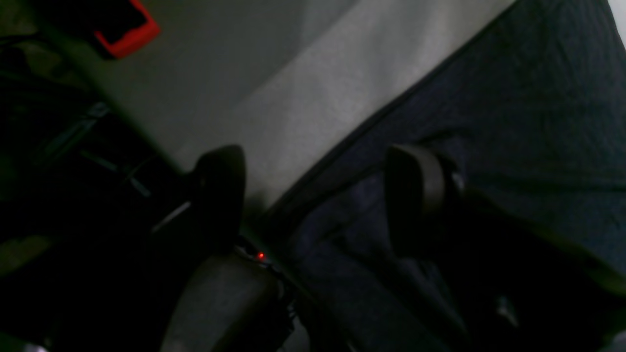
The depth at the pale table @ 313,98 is 0.171 meters.
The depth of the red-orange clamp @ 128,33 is 0.138 meters.
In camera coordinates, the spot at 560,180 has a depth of 0.229 meters.
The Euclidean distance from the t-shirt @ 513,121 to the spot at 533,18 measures 0.085 meters.
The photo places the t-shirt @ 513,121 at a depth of 0.211 meters.
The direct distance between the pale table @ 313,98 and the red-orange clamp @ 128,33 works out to 0.105 meters.
